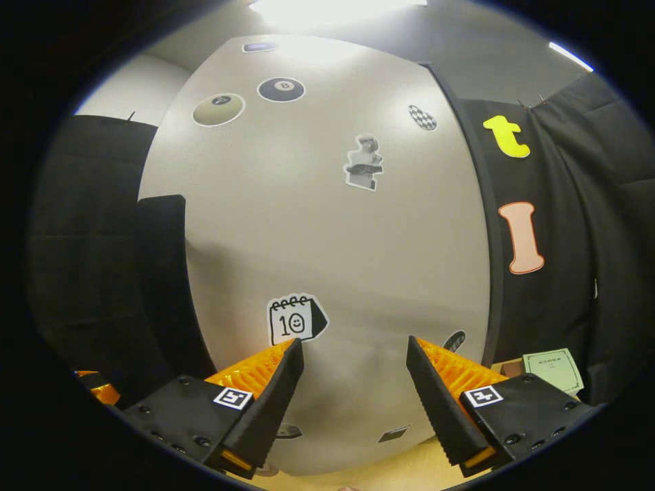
The distance between the lens and the spot at (397,164) is 18 centimeters.
Measured from the camera, the spot at (275,223) is 15 centimeters away.
From the camera's viewpoint, the closer of the spot at (361,213) and the spot at (248,378) is the spot at (248,378).
The vector from the spot at (361,213) to the spot at (275,223) has a length of 7 centimeters.
Looking through the camera, the spot at (318,387) is about 14 centimeters away.
From the lens, the spot at (248,191) is about 14 centimeters away.
The estimated depth of the spot at (347,126) from the camera is 17 centimeters.
The real-world distance between the spot at (248,378) and the spot at (397,164) is approximately 22 centimeters.
